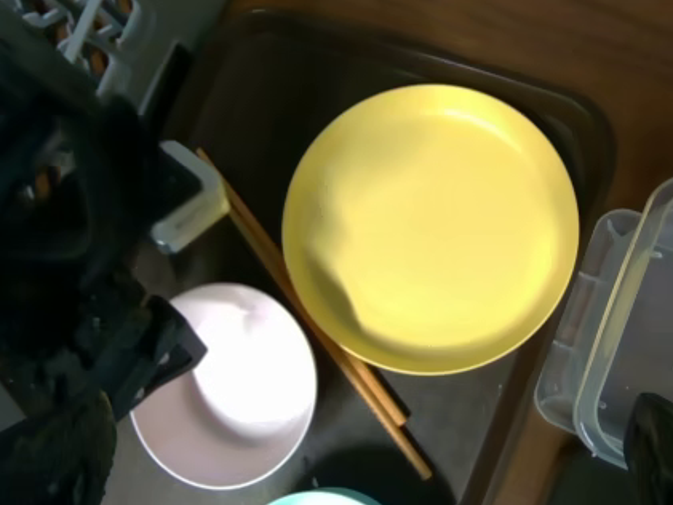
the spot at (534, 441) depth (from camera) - 31.2 cm
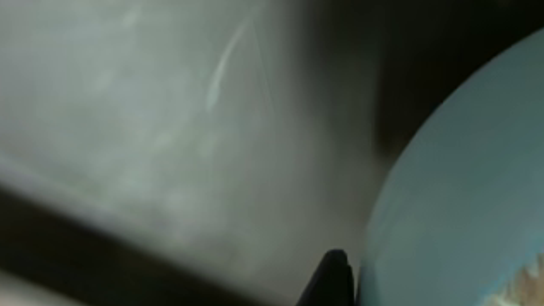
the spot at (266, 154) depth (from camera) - 12.0 cm
